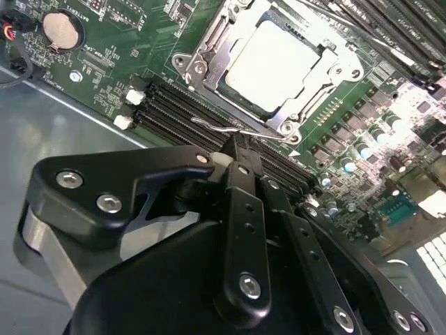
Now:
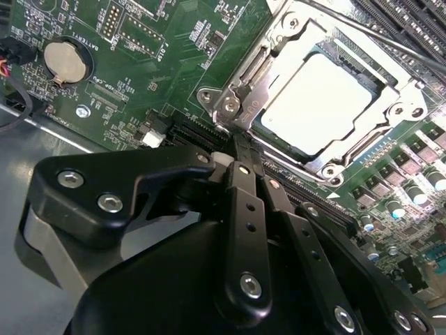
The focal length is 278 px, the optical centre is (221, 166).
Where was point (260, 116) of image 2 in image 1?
[224, 76]
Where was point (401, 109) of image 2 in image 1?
[340, 70]
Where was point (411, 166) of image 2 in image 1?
[355, 122]
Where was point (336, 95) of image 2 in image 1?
[285, 57]
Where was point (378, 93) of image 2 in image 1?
[320, 55]
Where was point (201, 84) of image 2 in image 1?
[175, 50]
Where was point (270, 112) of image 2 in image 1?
[232, 72]
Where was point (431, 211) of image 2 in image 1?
[380, 167]
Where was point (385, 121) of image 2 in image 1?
[330, 81]
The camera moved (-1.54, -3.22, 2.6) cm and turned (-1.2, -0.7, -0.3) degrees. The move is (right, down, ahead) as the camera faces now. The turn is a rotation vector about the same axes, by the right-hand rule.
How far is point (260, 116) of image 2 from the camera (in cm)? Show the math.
In image 1: (224, 76)
Lens distortion: small
Corrected for the turn = (224, 76) rotated by (1.2, 0.7, 0.3) degrees = (228, 70)
Disparity in y = 70 - 116 = -46 px
Pixels from centre = 70 - 166 = -96 px
Depth = (focal length · move down - pixels from centre · move ahead) / disparity = (278 · (-3.22) - (-96) · 2.6) / (-46) = (-895.16 - (-249.6)) / (-46) = -645.56 / (-46) = 14.0 cm
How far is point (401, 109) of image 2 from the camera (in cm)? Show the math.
In image 1: (340, 70)
Lens distortion: small
Corrected for the turn = (340, 70) rotated by (1.2, 0.7, 0.3) degrees = (345, 64)
Disparity in x = 345 - 401 = -56 px
Pixels from centre = 345 - 221 = 124 px
Depth = (focal length · move right - pixels from centre · move ahead) / disparity = (278 · (-1.54) - 124 · 2.6) / (-56) = (-428.12 - 322.4) / (-56) = -750.52 / (-56) = 13.4 cm
